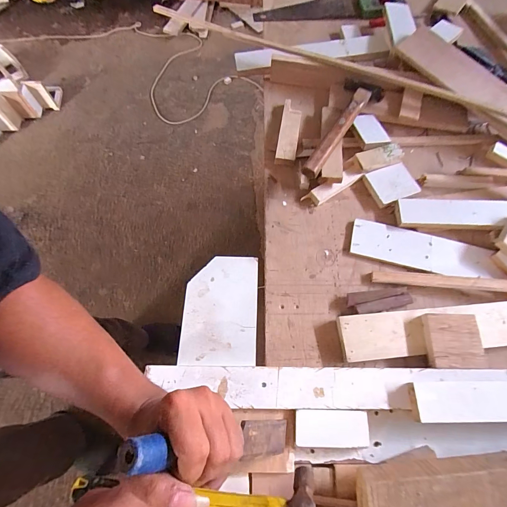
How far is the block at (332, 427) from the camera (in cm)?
42.4
